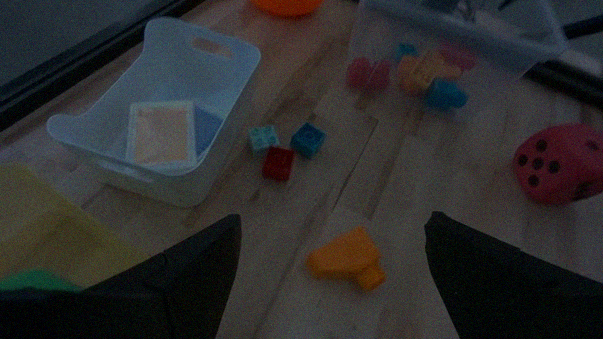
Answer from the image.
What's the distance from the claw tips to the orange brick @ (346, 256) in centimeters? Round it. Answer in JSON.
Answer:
{"estimate_cm": 19}
